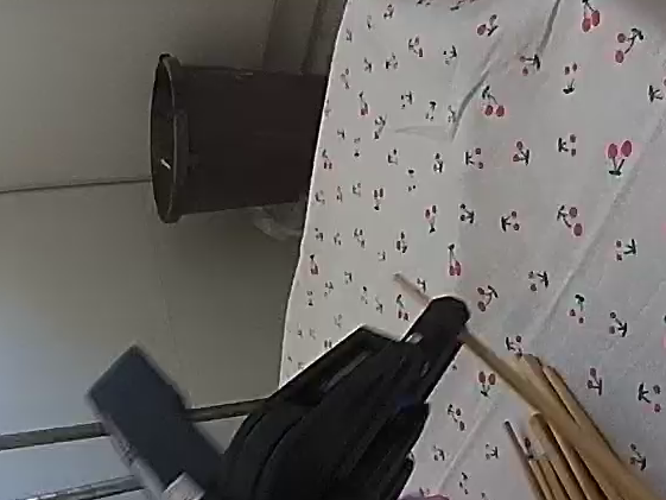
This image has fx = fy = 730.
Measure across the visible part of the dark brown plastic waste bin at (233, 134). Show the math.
True size: about 21.3 cm
Opposite edges: (222, 209), (242, 70)
Size in the image = sqrt((242 - 222)^2 + (209 - 70)^2) = 140 px
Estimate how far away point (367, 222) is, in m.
0.49
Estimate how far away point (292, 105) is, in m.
1.06
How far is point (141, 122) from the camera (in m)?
1.22
